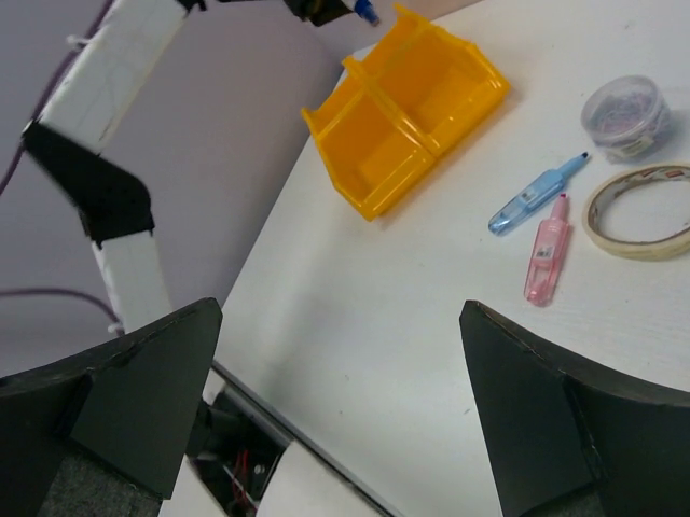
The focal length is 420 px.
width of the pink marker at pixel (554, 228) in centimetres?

about 2.7 cm

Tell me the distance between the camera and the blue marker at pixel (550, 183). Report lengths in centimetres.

about 41.6 cm

